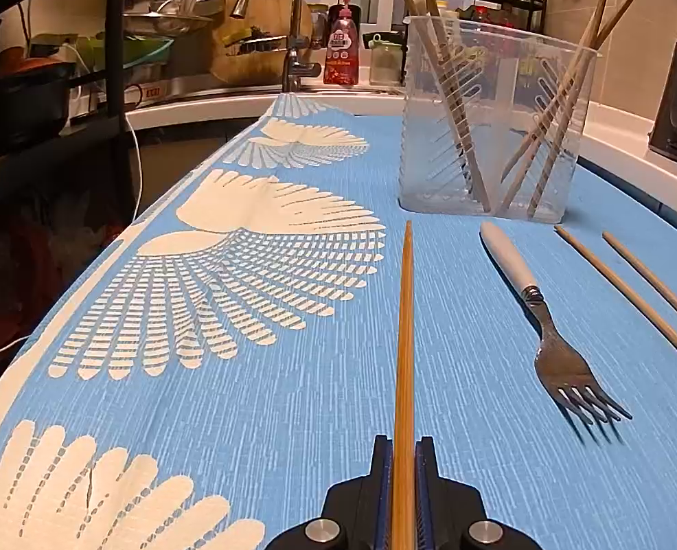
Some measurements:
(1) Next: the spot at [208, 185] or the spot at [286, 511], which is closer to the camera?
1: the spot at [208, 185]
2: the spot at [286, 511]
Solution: 2
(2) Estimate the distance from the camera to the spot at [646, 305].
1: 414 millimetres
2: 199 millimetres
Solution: 2
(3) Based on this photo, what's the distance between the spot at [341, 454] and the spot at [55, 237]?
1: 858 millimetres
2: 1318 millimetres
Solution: 1
